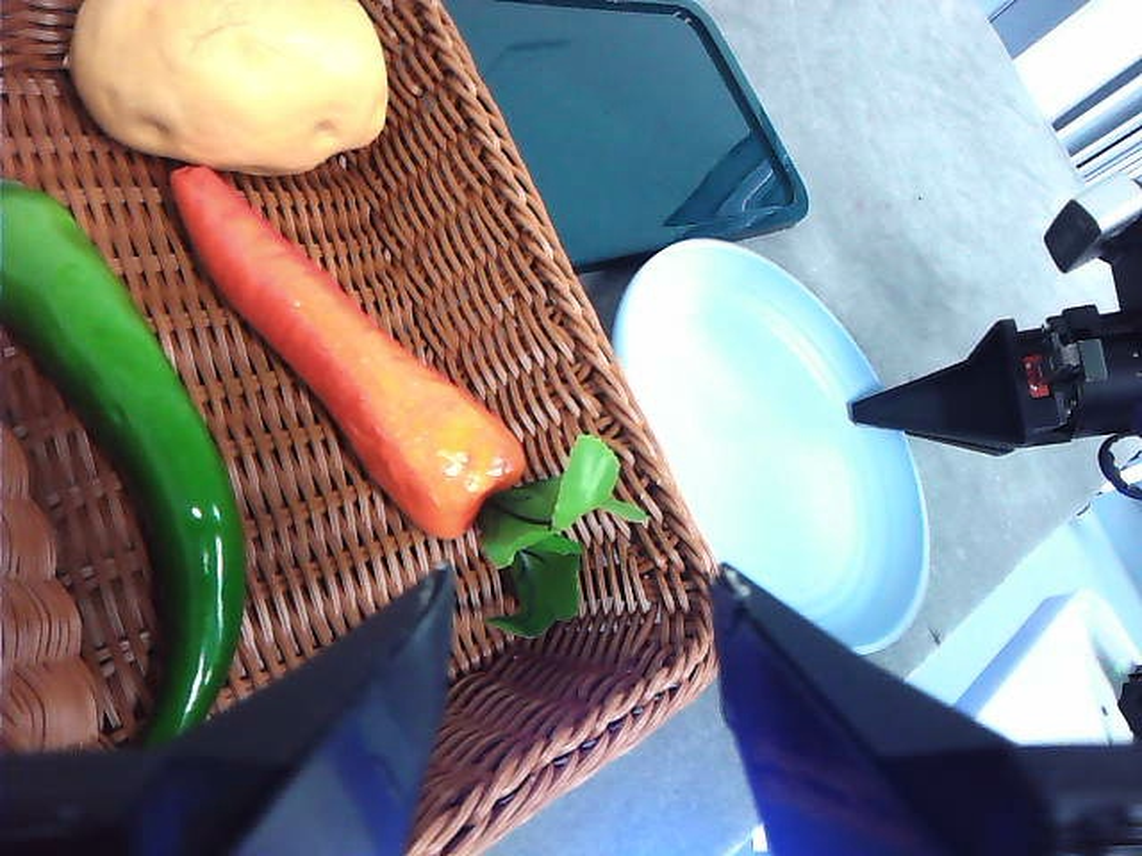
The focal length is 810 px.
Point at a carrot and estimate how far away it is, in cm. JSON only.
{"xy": [341, 366], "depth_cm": 24.6}
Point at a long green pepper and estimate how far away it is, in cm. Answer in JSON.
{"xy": [125, 430], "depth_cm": 20.7}
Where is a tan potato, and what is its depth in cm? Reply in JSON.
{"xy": [234, 81], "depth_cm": 23.7}
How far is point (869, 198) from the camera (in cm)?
57.4
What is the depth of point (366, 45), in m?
0.265
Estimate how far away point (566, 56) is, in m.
0.434
